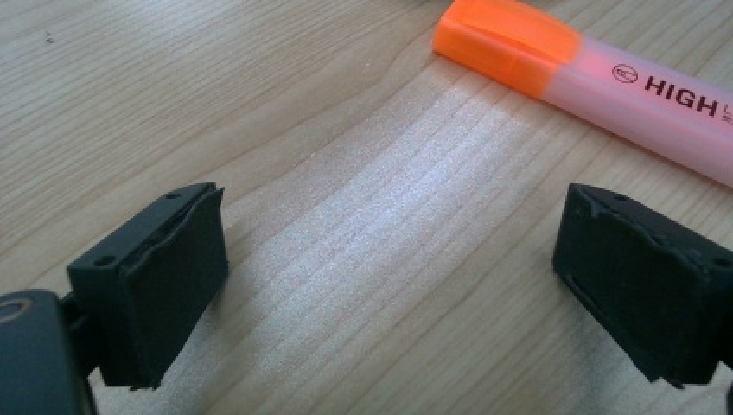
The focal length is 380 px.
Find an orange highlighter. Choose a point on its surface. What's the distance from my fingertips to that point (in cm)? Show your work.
Where the fingertips would meet: pixel (400, 214), depth ≈ 11.2 cm
Orange highlighter: pixel (656, 106), depth ≈ 10.5 cm
Ahead = object depth − fingertip depth = 10.5 − 11.2 = -0.7 cm
Right of the fingertips ≈ 7.2 cm
Down from the fingertips ≈ -3.0 cm
Distance = √(ahead² + right² + down²) = √((-0.7)² + 7.2² + (-3.0)²) = 7.8 cm
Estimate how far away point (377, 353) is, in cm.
9.0
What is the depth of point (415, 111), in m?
0.12
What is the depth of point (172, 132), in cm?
11.4
